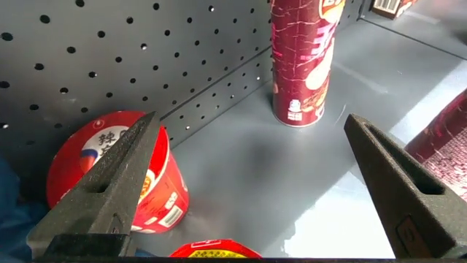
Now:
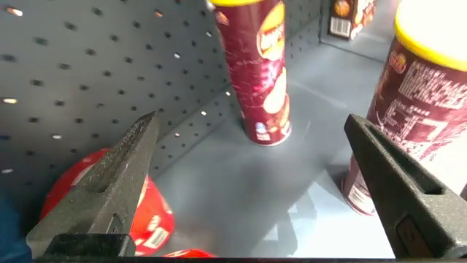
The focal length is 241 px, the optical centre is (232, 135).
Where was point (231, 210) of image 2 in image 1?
[253, 193]
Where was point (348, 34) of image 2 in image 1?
[394, 11]
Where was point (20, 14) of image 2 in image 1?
out of view
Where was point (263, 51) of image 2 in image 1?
[323, 10]
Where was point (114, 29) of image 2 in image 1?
out of view
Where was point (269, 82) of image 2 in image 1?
[319, 52]
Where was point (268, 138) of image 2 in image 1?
[300, 118]
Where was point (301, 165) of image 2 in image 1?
[333, 152]
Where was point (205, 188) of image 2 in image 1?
[225, 167]
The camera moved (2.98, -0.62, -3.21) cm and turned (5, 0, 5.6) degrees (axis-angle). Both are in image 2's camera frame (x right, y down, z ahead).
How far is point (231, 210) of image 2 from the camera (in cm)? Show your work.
Match in image 1: (253, 193)
Lens distortion: small
Without the rotation = (253, 193) rotated by (-5, 0, -5.6) degrees = (260, 213)
Shift in x = 260 − 231 = 29 px
Pixels from centre = 260 − 232 = 28 px
Depth = (focal length × move right − pixels from centre × move ahead) / shift = (241 × 2.98 − 28 × (-3.21)) / 29 = (718.18 − (-89.88)) / 29 = 808.06 / 29 = 27.9 cm
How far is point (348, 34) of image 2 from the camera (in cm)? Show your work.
Match in image 1: (394, 11)
Lens distortion: small
Without the rotation = (394, 11) rotated by (-5, 0, -5.6) degrees = (376, 22)
Shift in x = 376 − 348 = 28 px
Pixels from centre = 376 − 232 = 144 px
Depth = (focal length × move right − pixels from centre × move ahead) / shift = (241 × 2.98 − 144 × (-3.21)) / 28 = (718.18 − (-462.24)) / 28 = 1180.42 / 28 = 42.2 cm
